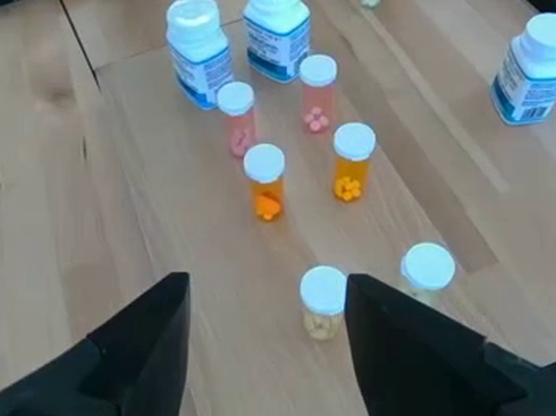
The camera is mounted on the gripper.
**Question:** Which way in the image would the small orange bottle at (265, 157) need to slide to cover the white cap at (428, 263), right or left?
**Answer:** right

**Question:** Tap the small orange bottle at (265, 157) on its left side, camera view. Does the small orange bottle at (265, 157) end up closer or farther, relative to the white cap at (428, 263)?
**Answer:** closer

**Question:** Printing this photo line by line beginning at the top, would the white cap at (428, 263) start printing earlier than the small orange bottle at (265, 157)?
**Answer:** no

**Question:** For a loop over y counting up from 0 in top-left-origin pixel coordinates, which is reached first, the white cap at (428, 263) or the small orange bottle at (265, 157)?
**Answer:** the small orange bottle

